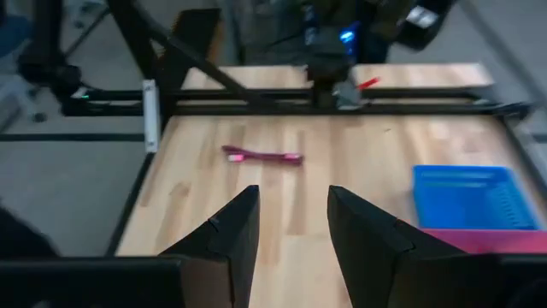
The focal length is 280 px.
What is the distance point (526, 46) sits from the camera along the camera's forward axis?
2.155 m

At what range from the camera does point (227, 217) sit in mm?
76

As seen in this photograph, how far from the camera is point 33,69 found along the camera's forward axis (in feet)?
1.895

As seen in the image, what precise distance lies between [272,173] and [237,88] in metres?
0.197

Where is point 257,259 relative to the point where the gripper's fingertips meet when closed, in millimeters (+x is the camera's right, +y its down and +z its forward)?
(-34, 152, 337)

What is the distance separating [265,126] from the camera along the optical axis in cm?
62.4

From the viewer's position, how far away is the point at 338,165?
54.8 cm

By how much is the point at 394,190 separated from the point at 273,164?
23.2 cm

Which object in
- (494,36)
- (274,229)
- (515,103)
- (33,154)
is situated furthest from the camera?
(494,36)

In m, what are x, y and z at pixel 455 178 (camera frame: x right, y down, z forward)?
(0.318, 0.044, 0.480)

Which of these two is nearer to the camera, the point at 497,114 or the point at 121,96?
the point at 497,114

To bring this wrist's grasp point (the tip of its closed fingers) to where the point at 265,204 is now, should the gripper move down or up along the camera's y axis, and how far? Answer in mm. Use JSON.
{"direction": "down", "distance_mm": 73}

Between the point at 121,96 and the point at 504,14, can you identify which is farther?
the point at 504,14

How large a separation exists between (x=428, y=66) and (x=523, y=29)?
8.017ft

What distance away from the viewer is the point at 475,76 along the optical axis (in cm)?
67.9

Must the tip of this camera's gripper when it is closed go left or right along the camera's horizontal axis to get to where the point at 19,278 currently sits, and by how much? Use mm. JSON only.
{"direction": "left", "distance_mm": 43}

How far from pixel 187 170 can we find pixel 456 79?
669 mm

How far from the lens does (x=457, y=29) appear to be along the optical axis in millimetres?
2372

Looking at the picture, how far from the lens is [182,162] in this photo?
0.577m

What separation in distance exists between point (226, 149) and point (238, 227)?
1.713ft

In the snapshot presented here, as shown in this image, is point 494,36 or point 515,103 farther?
point 494,36

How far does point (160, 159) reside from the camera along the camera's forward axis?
1.914 feet

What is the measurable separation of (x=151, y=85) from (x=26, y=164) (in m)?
1.635

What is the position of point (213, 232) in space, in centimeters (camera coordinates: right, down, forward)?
(-1.5, 1.9, 6.8)

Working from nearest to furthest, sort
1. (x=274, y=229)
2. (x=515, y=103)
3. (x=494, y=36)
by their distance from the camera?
(x=274, y=229)
(x=515, y=103)
(x=494, y=36)

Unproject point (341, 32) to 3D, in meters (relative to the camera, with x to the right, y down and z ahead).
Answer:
(0.126, -0.219, 0.505)

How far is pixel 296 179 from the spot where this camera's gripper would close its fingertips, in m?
0.427
